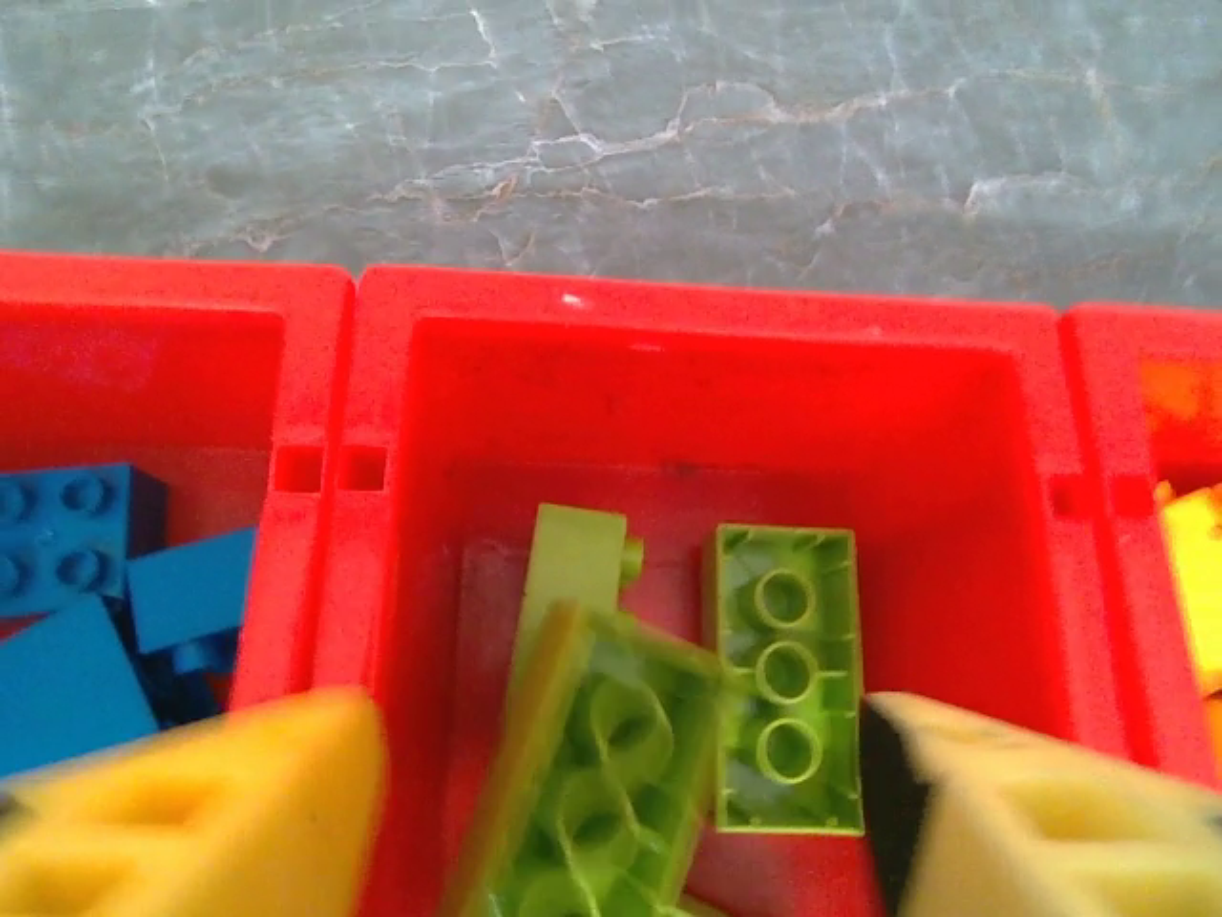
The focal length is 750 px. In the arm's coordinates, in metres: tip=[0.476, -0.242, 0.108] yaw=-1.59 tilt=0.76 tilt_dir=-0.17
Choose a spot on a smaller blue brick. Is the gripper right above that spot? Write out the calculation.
Smaller blue brick: at (73, 702)
Where the gripper would land: (590, 728)
Error right in the picture: about -0.095 m
Error up in the picture: about 0.005 m
Picture right, in the arm's axes = (cos(yaw), sin(yaw)) = (cos(-1.59), sin(-1.59)) = (-0.019, -1.000)
Picture up, in the arm's axes = (-sin(yaw), cos(yaw)) = (1.000, -0.019)
Move = error right * picture right + error up * picture up = -0.095 * (-0.019, -1.000) + 0.005 * (1.000, -0.019) = (0.007, 0.095) m
Goal = tip + move = (0.476, -0.242) + (0.007, 0.095) = (0.483, -0.147) m
Length of the move = sqrt(0.007^2 + 0.095^2) = 0.095 m
Lined up (within 0.02 m)? 0.095 >= 0.02, so no
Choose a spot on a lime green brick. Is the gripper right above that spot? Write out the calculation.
Lime green brick: at (778, 583)
Where the gripper would land: (590, 728)
Error right in the picture: about 0.046 m
Error up in the picture: about 0.029 m
Picture right, in the arm's axes = (cos(yaw), sin(yaw)) = (cos(-1.59), sin(-1.59)) = (-0.019, -1.000)
Picture up, in the arm's axes = (-sin(yaw), cos(yaw)) = (1.000, -0.019)
Move = error right * picture right + error up * picture up = 0.046 * (-0.019, -1.000) + 0.029 * (1.000, -0.019) = (0.028, -0.047) m
Goal = tip + move = (0.476, -0.242) + (0.028, -0.047) = (0.504, -0.289) m
Length of the move = sqrt(0.028^2 + (-0.047)^2) = 0.055 m
Lined up (within 0.02 m)? 0.055 >= 0.02, so no
